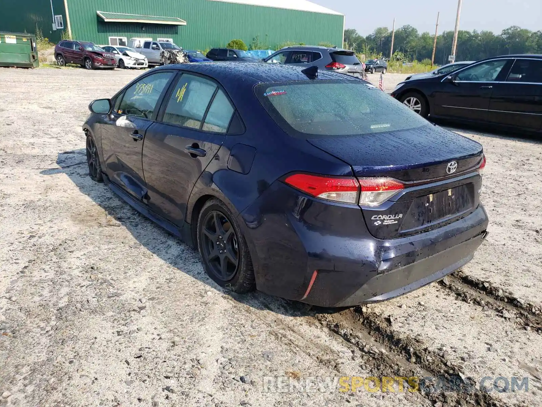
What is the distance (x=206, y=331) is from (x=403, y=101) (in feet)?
29.0

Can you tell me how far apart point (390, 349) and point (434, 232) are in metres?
0.74

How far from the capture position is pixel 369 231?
2430 mm

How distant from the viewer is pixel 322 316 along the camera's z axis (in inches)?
116

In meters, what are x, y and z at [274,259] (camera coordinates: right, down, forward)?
(0.02, 0.34, 2.64)

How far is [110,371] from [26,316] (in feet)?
2.83

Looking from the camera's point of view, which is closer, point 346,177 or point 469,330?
point 346,177

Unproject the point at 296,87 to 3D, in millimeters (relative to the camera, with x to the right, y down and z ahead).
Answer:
(186, -843, 3200)

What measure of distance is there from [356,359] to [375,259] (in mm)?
604

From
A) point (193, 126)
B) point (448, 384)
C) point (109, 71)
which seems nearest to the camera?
point (448, 384)

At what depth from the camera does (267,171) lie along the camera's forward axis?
264 cm

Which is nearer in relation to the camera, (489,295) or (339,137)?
(339,137)

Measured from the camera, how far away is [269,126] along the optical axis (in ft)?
9.18

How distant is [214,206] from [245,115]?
26.3 inches

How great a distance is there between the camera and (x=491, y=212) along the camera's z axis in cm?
484

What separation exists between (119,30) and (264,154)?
39.5 m

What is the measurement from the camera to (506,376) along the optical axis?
2418 mm

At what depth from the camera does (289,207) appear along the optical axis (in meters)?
2.50

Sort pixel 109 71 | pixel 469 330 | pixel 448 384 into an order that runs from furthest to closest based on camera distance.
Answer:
pixel 109 71, pixel 469 330, pixel 448 384

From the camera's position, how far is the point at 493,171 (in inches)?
253

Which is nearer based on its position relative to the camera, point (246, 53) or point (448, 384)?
point (448, 384)

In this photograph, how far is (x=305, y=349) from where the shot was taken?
2.62 m

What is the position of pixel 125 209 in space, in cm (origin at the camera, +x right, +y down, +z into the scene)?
(-157, 7, 474)
